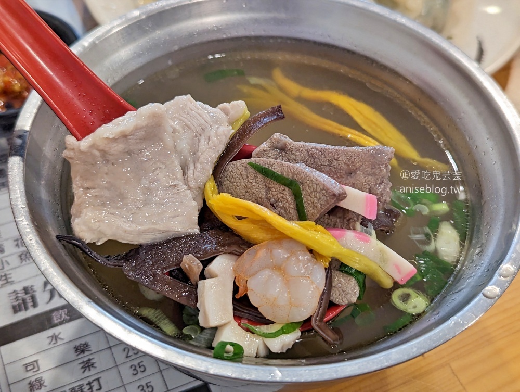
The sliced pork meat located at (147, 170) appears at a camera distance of 0.19 m.
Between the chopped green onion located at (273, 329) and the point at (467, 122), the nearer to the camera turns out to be the chopped green onion located at (273, 329).
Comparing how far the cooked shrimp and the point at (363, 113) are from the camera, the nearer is the cooked shrimp.
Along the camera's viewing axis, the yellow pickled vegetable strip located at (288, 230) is 0.18 m out.
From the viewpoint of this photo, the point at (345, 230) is 0.19 m away.
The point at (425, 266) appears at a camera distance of 0.20 m.
